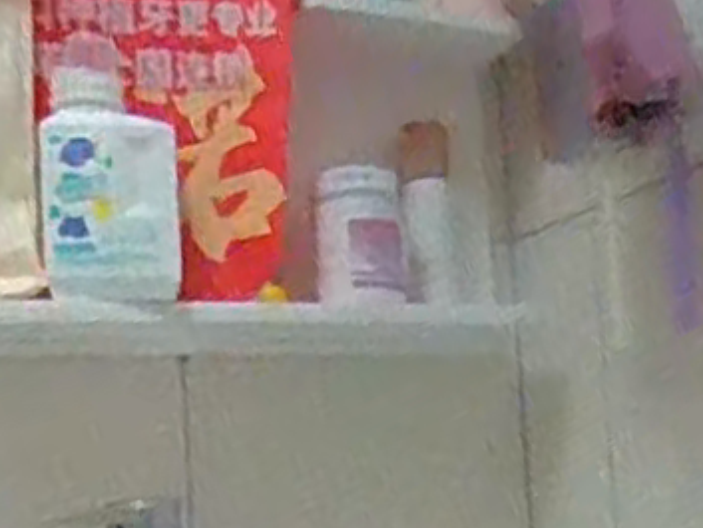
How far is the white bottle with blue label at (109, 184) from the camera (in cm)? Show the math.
Opposite edges: (97, 34), (111, 301)
True size ≈ 17.7 cm
Size in the image = √((111 - 97)² + (301 - 34)²) = 267 px
Focal length ≈ 1250 px
Depth = focal length × true size / size in the image = 1250 × 17.7 / 267 = 82.9 cm
